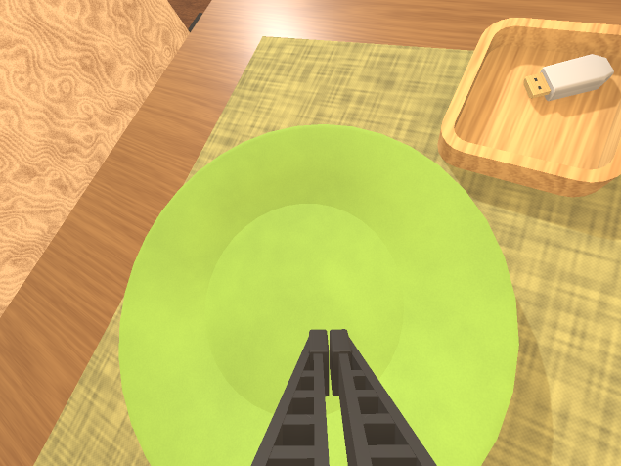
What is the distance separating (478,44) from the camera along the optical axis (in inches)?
7.11

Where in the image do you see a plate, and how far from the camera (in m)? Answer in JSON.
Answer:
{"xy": [306, 267], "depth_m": 0.180}

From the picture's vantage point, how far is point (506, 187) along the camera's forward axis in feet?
0.547

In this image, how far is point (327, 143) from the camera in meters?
0.186

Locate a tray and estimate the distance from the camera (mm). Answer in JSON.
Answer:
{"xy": [538, 119], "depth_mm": 170}

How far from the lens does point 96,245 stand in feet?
0.792

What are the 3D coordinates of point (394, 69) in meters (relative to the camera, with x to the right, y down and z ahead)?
(0.062, -0.119, 0.213)

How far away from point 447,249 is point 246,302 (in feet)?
0.398

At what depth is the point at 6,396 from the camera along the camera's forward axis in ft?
0.718

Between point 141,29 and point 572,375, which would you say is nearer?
point 572,375

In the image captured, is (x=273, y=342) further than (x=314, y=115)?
No

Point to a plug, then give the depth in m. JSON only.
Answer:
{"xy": [569, 77], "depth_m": 0.163}

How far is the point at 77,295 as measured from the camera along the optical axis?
0.756 ft

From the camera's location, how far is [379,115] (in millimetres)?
204

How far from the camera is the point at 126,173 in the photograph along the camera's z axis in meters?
0.258

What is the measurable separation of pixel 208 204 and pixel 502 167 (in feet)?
0.595

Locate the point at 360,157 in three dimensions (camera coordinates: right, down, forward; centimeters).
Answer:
(3.1, -4.6, 17.8)

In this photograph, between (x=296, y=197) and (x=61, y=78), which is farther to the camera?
(x=61, y=78)

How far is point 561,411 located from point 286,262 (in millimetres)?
152

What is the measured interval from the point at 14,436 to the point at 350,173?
0.297 metres
